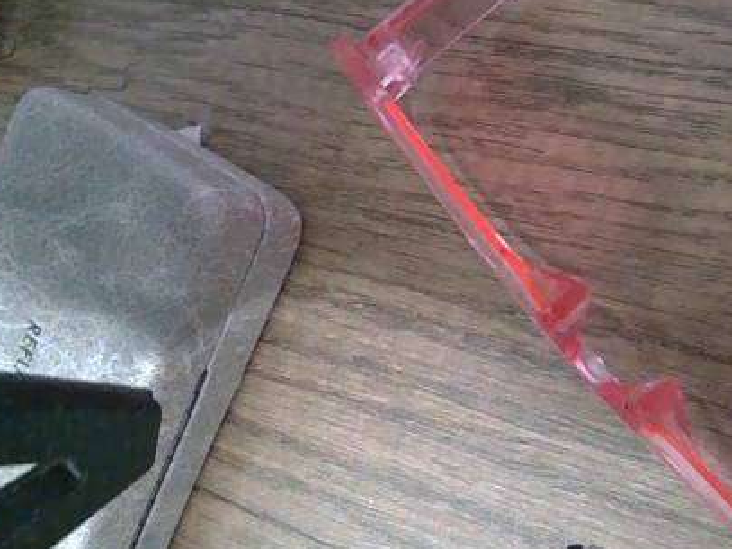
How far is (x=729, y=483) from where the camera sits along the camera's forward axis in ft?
0.429

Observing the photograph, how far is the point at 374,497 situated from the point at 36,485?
8.1 centimetres

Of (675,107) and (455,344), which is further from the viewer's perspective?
(455,344)

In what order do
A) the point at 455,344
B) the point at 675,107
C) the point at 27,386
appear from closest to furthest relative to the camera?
the point at 27,386, the point at 675,107, the point at 455,344

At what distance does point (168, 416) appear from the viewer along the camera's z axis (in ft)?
0.535

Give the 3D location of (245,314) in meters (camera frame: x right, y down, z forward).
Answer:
(-0.028, 0.010, 0.169)

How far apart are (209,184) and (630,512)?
0.112 meters

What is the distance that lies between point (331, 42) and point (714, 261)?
10.1 cm

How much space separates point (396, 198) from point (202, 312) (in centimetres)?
5.1

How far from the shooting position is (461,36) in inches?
6.26

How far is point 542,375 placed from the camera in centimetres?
14.9

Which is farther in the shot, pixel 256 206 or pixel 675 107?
pixel 256 206

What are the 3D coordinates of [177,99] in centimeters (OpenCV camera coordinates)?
(-5.0, -4.6, 19.6)

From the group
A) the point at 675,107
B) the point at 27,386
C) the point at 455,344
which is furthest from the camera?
the point at 455,344

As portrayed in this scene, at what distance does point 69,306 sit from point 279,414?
55mm

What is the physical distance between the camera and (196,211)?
148 mm

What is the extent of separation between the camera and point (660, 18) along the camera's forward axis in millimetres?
140

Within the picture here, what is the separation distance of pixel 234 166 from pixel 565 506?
0.113m

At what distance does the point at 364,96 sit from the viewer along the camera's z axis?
6.52 inches

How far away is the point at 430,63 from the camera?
0.532 feet

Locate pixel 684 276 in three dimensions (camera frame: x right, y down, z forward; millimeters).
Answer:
(64, 0, 136)

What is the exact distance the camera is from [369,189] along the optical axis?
0.554 ft

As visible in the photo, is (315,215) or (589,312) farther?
(315,215)
